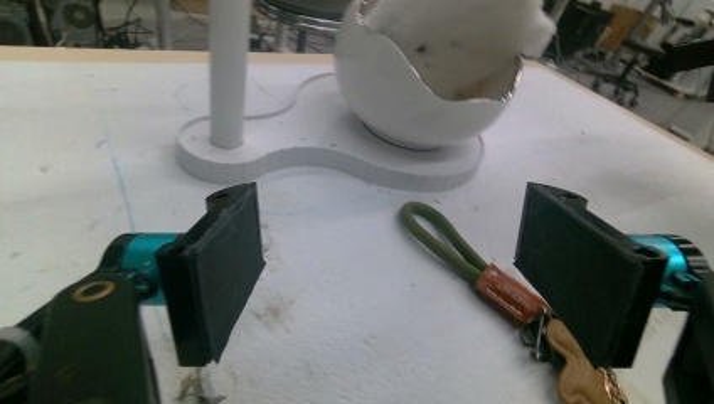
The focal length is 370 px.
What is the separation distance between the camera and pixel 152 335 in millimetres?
139

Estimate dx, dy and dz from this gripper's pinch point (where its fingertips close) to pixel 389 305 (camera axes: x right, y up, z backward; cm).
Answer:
(0.7, -4.5, -7.3)

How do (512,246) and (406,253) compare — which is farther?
(512,246)

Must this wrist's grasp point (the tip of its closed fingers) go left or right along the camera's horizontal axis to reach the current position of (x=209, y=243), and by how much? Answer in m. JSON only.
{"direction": "left", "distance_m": 0.039}

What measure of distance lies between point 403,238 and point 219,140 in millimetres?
129

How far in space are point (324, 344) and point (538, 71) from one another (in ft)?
2.131

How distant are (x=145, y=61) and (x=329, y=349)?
298 millimetres

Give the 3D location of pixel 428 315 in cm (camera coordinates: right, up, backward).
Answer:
(3.7, -5.8, -18.8)

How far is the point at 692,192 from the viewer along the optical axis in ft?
1.330

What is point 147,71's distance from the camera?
0.994 ft

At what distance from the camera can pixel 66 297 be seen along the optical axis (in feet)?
0.201

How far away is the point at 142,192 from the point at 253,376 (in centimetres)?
12.3

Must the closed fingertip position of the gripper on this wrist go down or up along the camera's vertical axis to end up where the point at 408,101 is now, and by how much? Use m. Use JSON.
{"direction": "up", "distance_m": 0.071}

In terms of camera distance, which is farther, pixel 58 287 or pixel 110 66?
pixel 110 66

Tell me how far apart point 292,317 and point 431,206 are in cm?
13.3

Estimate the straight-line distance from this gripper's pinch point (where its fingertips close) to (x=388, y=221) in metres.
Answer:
0.123

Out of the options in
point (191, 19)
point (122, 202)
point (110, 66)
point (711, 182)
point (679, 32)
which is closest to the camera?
point (122, 202)

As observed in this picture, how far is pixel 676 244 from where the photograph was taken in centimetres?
8.1

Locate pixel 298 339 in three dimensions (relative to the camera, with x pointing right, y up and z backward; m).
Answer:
(-0.026, -0.060, -0.161)

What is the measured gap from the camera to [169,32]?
1.595 metres

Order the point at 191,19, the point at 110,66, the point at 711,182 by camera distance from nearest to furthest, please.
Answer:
the point at 110,66 → the point at 711,182 → the point at 191,19

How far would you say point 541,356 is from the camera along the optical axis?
178 millimetres

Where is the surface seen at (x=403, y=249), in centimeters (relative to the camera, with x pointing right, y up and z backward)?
(2.7, -2.9, -21.9)

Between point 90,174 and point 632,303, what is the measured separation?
245 millimetres

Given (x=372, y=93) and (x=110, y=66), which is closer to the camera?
(x=372, y=93)

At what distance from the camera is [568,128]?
1.501 ft

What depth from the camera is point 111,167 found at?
21.1 centimetres
